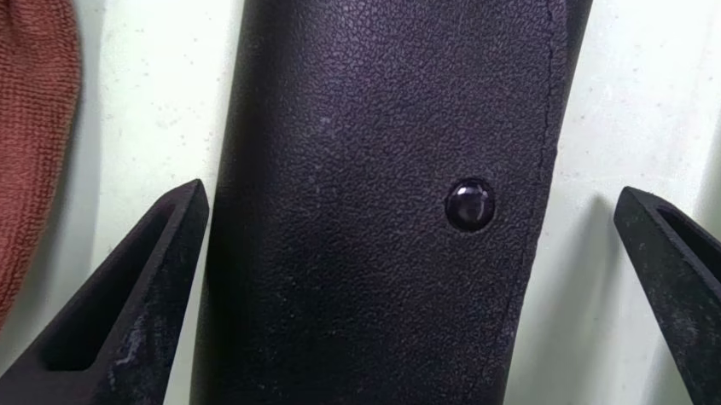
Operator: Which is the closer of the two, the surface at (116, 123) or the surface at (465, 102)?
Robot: The surface at (465, 102).
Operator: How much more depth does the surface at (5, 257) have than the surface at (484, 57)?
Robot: 2.1 cm.
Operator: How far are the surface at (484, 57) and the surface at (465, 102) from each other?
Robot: 0.9 cm.
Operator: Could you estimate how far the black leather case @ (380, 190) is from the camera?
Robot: 10.1 cm.
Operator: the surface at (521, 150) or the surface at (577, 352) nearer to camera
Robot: The surface at (521, 150).
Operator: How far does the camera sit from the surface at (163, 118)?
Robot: 13.9 cm.
